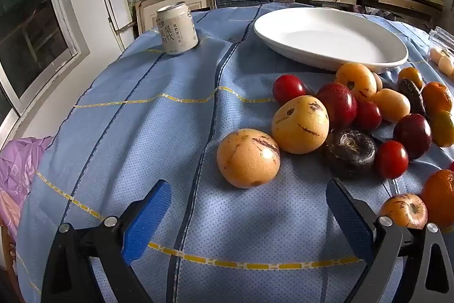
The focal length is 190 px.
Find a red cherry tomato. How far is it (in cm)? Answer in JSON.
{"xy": [392, 158], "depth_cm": 11.2}
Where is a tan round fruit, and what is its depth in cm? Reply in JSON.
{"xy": [299, 125], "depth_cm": 12.7}
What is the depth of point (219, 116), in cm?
17.9
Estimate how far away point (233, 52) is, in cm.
25.2
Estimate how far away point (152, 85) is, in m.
0.254
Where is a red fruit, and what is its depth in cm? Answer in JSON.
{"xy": [339, 103], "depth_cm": 14.5}
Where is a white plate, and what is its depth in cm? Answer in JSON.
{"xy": [322, 37], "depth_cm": 29.7}
